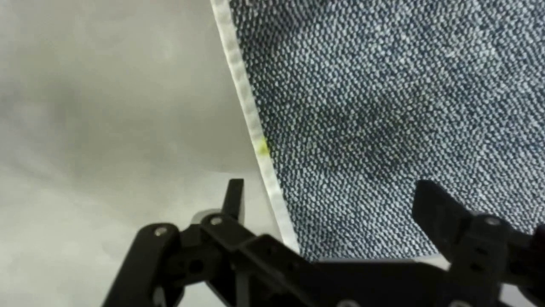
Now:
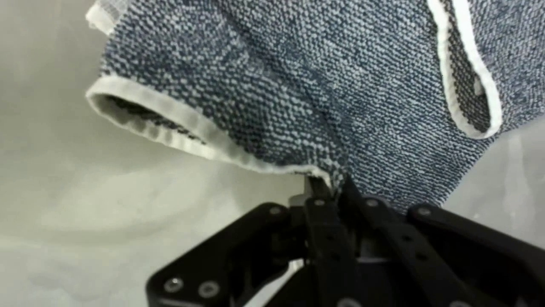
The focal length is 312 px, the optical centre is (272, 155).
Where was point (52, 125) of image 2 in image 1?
[177, 108]
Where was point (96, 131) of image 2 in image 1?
[211, 125]
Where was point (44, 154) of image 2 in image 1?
[159, 133]
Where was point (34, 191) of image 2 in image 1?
[138, 163]
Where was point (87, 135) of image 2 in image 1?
[203, 126]
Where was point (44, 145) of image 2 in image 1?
[163, 124]
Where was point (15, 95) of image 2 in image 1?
[157, 73]
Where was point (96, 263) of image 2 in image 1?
hidden
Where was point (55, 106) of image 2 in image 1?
[186, 92]
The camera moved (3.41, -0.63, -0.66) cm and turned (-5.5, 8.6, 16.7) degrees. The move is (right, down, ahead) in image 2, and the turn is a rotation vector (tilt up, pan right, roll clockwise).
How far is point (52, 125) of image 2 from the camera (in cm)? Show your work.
Match in image 1: (177, 108)
Lens distortion: small
With the camera's turn undone = (177, 108) rotated by (5.5, -8.6, -16.7) degrees = (107, 112)
Parallax in x = 107 - 52 = 55 px
Pixels from centre = 107 - 272 = -165 px
Depth = (focal length * move right - pixels from centre * move ahead) / parallax = (312 * 3.41 - (-165) * (-0.66)) / 55 = (1063.92 - 108.9) / 55 = 955.02 / 55 = 17.4 cm
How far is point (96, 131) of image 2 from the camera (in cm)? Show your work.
Match in image 1: (211, 125)
Lens distortion: small
With the camera's turn undone = (211, 125) rotated by (5.5, -8.6, -16.7) degrees = (149, 120)
Parallax in x = 149 - 96 = 53 px
Pixels from centre = 149 - 272 = -123 px
Depth = (focal length * move right - pixels from centre * move ahead) / parallax = (312 * 3.41 - (-123) * (-0.66)) / 53 = (1063.92 - 81.18) / 53 = 982.74 / 53 = 18.5 cm
